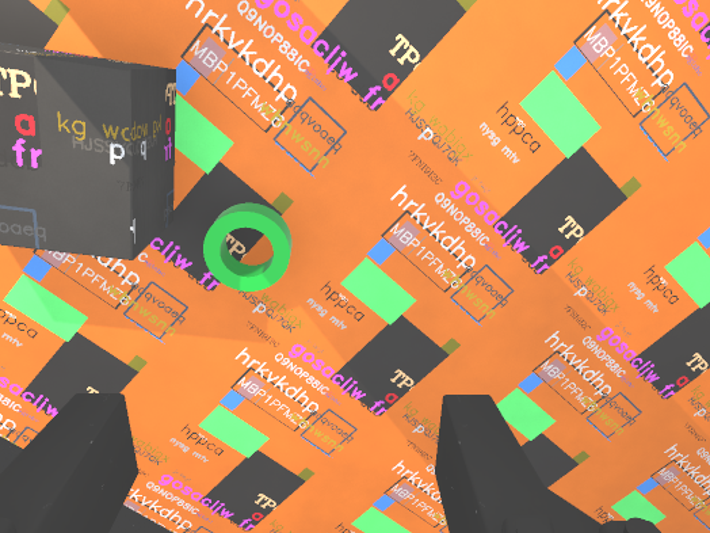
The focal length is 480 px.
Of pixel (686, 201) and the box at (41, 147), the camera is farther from pixel (686, 201).
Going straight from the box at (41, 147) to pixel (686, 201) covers 368 millimeters.
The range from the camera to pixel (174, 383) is 340 millimeters.
